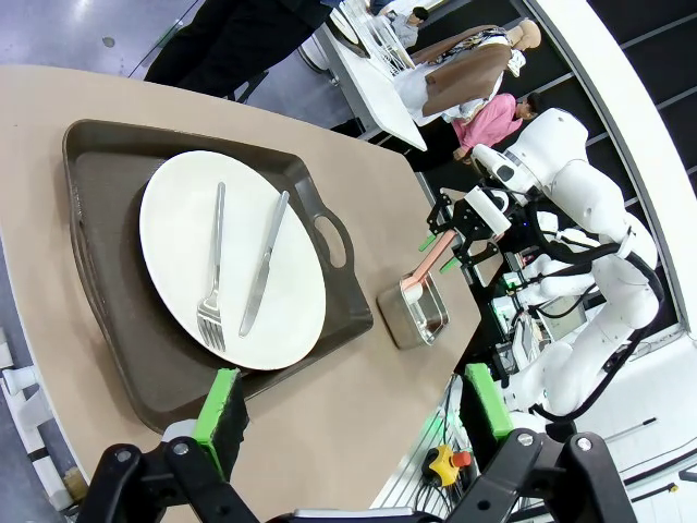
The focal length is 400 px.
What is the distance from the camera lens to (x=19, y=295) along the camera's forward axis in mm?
220

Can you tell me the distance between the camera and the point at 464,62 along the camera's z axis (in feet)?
5.811

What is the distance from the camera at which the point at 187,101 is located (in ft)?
1.524

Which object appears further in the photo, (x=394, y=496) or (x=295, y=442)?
(x=394, y=496)

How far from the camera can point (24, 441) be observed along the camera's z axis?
0.691 metres

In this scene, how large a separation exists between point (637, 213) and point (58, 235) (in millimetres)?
4863

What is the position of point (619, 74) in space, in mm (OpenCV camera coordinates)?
(2934, -2078, 3181)

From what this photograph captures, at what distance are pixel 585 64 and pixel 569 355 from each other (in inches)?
156.61

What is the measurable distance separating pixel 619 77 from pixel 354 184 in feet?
13.817

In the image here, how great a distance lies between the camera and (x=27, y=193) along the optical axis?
24.8 cm

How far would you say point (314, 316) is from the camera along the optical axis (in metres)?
0.473

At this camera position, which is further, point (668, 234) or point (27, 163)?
point (668, 234)

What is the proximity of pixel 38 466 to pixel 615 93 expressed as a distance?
507.3 centimetres

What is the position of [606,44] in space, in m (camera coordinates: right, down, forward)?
(2.821, -2.431, 3.150)

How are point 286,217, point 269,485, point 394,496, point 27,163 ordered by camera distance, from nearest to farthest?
point 27,163, point 269,485, point 286,217, point 394,496

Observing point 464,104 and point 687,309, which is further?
point 687,309

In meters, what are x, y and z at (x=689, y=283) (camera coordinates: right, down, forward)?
(3.809, 0.180, 3.204)

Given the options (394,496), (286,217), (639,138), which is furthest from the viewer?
(639,138)

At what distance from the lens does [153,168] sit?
1.231 ft

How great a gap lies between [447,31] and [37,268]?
16.081 ft

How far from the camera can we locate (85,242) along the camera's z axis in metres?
0.283

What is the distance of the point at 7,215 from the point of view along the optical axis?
0.227 meters

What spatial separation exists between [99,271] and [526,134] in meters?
0.614
